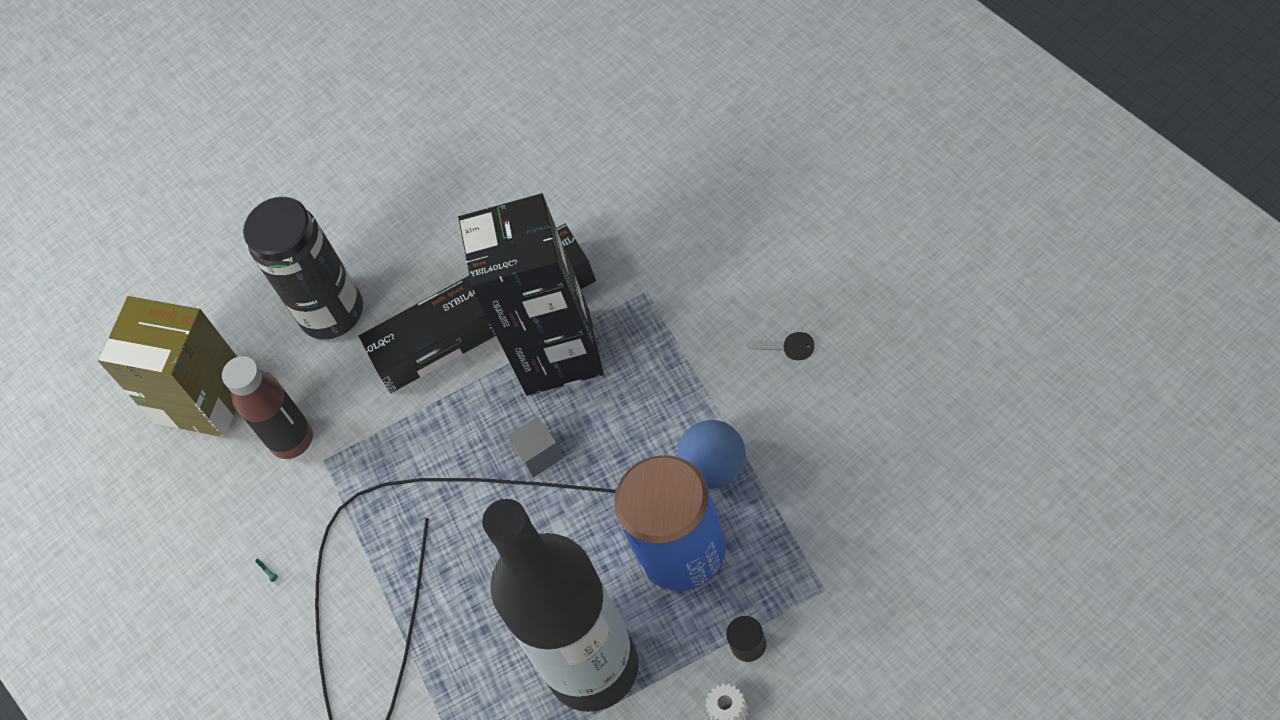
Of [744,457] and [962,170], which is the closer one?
[744,457]

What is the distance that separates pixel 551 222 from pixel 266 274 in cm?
27.0

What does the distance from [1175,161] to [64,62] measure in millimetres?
1102

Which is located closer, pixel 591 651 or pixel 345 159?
pixel 591 651

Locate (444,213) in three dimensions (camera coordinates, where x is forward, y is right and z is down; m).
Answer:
(1.717, -0.182, -0.137)

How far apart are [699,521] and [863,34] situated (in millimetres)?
561

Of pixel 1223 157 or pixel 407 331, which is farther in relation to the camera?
pixel 1223 157

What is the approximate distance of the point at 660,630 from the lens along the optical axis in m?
1.486

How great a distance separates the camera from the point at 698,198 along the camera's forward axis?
167.6cm

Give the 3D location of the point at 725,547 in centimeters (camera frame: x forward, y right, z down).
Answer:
(150.3, 7.0, 15.3)

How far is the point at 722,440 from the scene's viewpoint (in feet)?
4.908

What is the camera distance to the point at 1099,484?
4.858 ft

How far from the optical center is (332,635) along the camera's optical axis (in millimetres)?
1534

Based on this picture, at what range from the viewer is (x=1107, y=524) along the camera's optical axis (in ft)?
4.803

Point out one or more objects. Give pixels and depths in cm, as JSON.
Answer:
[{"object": "bottle", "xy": [267, 408], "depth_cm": 154.5}]

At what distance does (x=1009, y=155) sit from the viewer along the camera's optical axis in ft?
5.382

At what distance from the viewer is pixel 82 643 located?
1.571 meters

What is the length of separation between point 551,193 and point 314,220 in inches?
9.47
